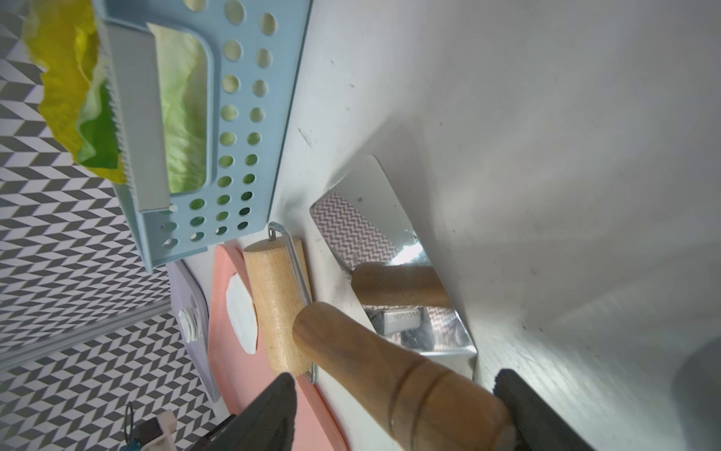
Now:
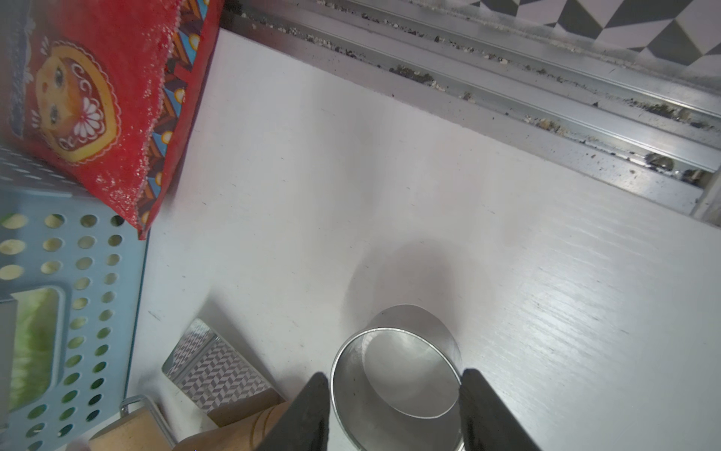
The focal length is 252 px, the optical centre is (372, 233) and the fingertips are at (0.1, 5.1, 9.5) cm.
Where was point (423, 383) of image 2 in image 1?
out of view
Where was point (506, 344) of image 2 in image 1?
out of view
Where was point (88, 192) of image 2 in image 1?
out of view
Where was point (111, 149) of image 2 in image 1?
out of view
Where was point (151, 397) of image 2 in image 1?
[290, 230]
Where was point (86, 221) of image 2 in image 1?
out of view
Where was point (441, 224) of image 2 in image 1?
out of view
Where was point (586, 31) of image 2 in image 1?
out of view
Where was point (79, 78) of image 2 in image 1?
out of view
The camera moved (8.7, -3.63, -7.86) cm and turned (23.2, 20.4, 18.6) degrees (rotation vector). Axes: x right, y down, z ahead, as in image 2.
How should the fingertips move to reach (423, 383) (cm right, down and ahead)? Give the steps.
Match in image 1: out of view, so can't triangulate
Depth by eye ~ 14.3 cm
Right of the camera ~ 2.8 cm
Down from the camera ~ 7.9 cm
From the fingertips = (right, down, depth) - fingertips = (2.8, 7.9, 14.3) - (0.1, 5.1, 9.5) = (2.7, 2.8, 4.8) cm
Is that point where the fingertips would close? no
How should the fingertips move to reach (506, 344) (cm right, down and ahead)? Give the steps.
Match in image 1: out of view, so can't triangulate
Depth by eye ~ 13.7 cm
Right of the camera ~ 7.2 cm
Down from the camera ~ 5.6 cm
From the fingertips = (right, down, depth) - fingertips = (7.2, 5.6, 13.7) - (0.1, 5.1, 9.5) = (7.1, 0.5, 4.2) cm
Is that point where the fingertips would close? no
